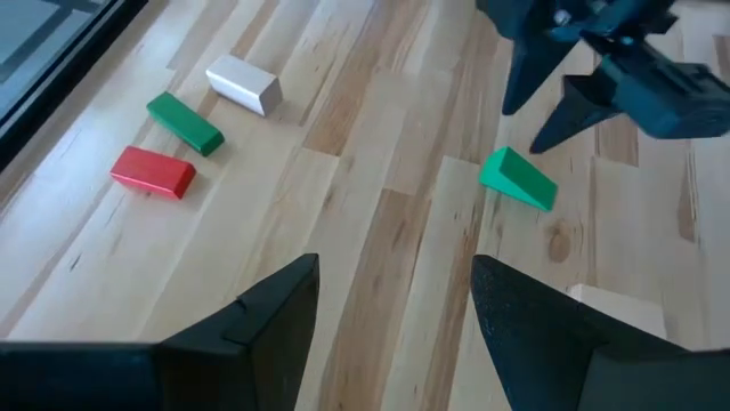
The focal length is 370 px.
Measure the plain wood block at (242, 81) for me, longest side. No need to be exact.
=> Approximately 7 cm
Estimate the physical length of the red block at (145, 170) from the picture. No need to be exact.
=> Approximately 6 cm
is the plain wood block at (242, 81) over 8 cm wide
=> No
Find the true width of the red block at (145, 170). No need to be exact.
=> Approximately 3 cm
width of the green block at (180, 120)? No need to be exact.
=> Approximately 3 cm
